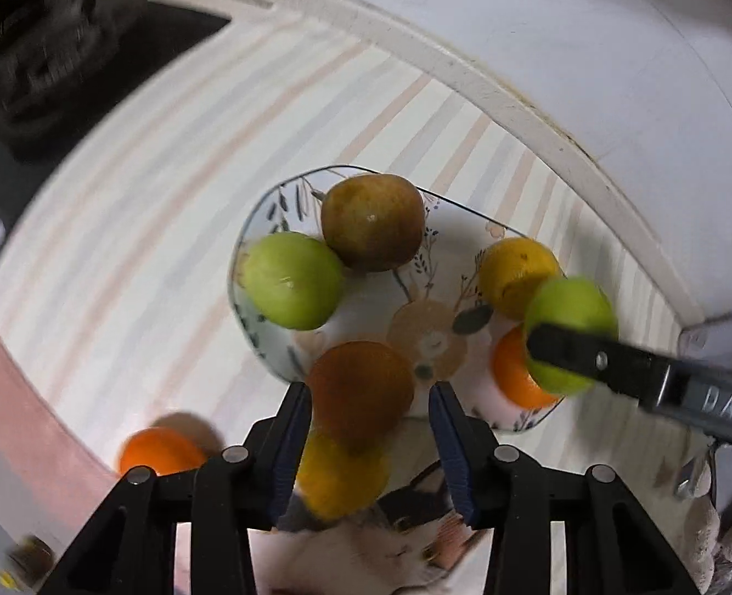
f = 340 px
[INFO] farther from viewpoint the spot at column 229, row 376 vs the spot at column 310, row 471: spot at column 229, row 376
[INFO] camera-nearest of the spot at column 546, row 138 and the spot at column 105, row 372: spot at column 105, row 372
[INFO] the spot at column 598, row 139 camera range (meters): 0.268
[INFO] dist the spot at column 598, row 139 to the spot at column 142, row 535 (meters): 0.430
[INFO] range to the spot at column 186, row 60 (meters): 0.249
